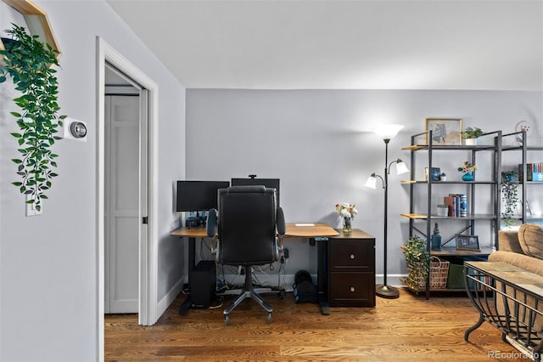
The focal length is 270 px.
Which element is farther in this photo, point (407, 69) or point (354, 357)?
point (407, 69)

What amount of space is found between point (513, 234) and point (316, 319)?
180 cm

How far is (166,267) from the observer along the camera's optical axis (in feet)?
9.05

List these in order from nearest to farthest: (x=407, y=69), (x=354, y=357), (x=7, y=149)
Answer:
(x=7, y=149) < (x=354, y=357) < (x=407, y=69)

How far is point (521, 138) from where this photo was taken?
10.9ft

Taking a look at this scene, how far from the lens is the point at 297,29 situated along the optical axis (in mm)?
1995

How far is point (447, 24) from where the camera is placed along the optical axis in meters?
1.93

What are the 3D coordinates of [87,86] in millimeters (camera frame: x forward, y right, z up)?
(1551, -1073, 553)

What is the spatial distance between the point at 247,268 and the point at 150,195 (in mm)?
1156

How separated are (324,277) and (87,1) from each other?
3.07 meters

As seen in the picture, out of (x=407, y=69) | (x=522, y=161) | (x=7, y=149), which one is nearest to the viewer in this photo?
(x=7, y=149)

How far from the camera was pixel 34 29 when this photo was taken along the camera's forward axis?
1152 mm

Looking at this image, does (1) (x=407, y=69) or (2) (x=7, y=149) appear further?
(1) (x=407, y=69)

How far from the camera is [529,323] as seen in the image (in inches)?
64.4

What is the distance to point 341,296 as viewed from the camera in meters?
2.79

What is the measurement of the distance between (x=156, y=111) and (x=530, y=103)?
448 centimetres

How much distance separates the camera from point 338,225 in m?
3.37

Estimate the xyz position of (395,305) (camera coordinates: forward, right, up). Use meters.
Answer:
(2.85, 1.33, -1.33)

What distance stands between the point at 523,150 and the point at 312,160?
2354 millimetres

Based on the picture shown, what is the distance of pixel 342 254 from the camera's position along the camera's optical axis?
2.81 metres

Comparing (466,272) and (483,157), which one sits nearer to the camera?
(466,272)

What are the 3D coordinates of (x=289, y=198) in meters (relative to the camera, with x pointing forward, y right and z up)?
(3.39, 0.23, -0.22)

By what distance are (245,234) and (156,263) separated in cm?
90
